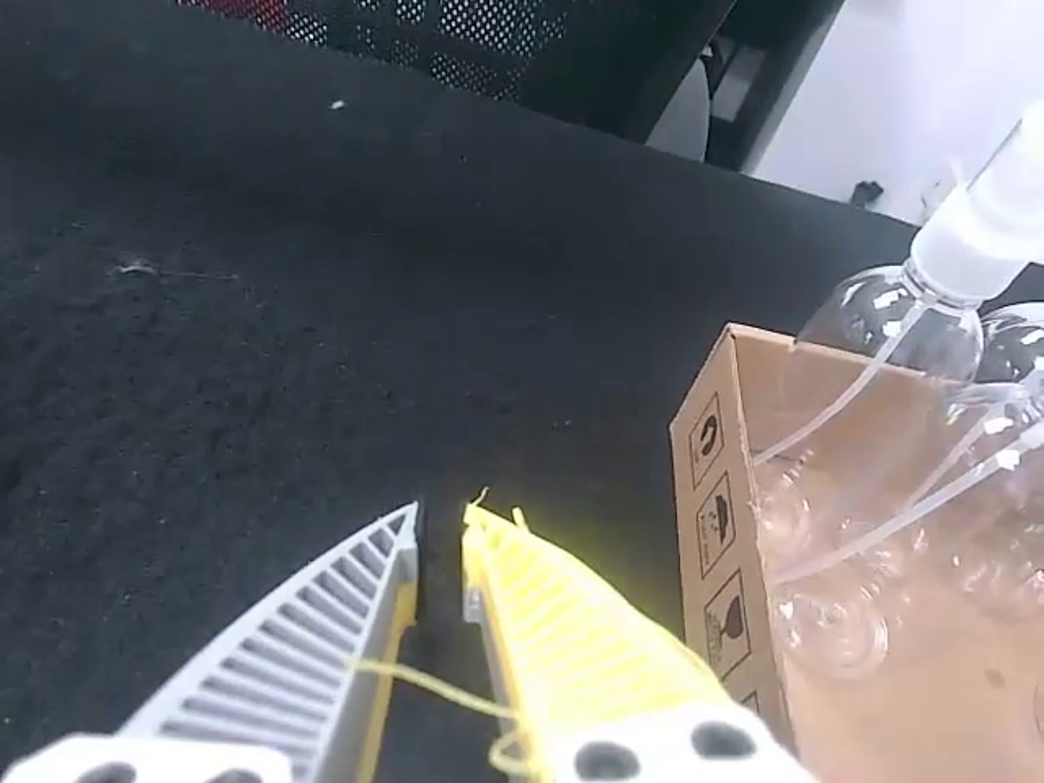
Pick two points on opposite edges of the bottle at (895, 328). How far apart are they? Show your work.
Real size: about 4.1 cm
Endpoints: (833, 293), (975, 374)
Apparent size = sqrt((975 - 833)^2 + (374 - 293)^2) = 163 px
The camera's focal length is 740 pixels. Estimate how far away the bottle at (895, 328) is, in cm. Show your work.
Distance from the camera = focal length * real size / apparent size = 740 * 4.1 / 163 = 18.6 cm
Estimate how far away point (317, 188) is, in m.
0.317
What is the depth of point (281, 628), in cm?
9.3
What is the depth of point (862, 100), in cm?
158.6
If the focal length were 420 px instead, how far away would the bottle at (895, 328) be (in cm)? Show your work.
Distance from the camera = focal length * real size / apparent size = 420 * 4.1 / 163 = 10.6 cm
